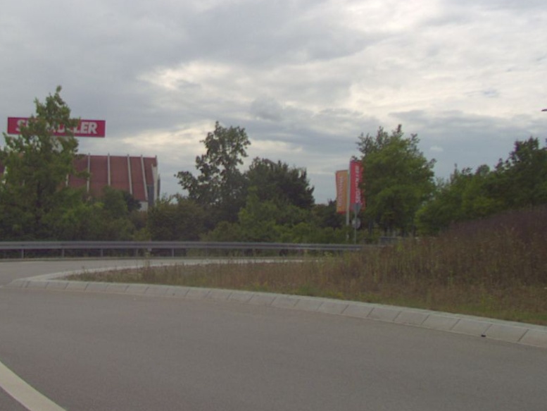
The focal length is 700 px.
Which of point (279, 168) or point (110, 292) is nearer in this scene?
point (110, 292)

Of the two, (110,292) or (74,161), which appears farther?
(74,161)

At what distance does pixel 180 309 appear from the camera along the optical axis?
12.2 meters

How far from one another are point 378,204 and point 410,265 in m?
45.5

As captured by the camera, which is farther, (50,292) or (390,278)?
(390,278)

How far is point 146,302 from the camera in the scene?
13.4 metres

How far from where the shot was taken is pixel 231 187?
50.8 metres

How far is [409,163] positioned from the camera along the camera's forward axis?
6755 cm

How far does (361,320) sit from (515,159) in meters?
58.6

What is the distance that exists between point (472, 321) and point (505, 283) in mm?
5899

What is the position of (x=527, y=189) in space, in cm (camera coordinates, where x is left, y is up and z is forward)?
(-2208, 141, 6959)

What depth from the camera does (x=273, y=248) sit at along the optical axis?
3700 cm

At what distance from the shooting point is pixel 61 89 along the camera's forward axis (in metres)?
38.8

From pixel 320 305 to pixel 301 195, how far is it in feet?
221

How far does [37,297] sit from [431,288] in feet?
28.3

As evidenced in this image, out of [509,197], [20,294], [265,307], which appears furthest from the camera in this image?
[509,197]

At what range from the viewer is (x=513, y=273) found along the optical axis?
1660cm

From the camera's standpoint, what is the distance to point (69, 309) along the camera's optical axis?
39.1 ft

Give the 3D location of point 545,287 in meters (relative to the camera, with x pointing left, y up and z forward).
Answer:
(-5.24, -1.60, 15.55)

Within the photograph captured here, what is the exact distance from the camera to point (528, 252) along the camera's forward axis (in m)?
17.4

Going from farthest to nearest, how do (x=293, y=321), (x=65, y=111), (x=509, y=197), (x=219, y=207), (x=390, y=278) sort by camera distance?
(x=509, y=197) → (x=219, y=207) → (x=65, y=111) → (x=390, y=278) → (x=293, y=321)

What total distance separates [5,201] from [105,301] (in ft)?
88.3

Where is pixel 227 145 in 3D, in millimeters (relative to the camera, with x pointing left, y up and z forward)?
(3449, 4298, 52379)
